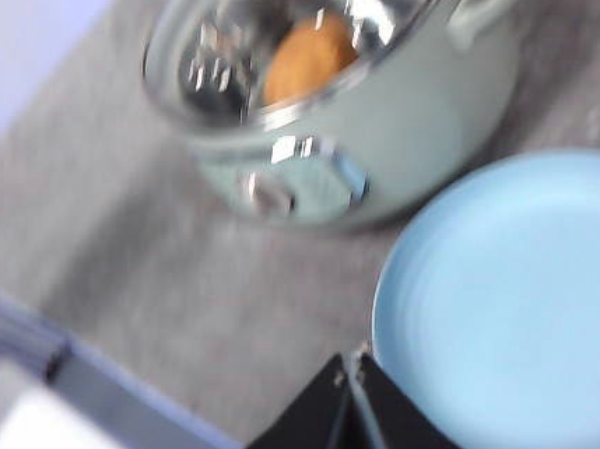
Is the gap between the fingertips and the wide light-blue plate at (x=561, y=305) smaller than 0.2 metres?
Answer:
no
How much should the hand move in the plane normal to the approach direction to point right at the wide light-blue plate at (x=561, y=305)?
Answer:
right: 0.122 metres, then down: 0.090 metres
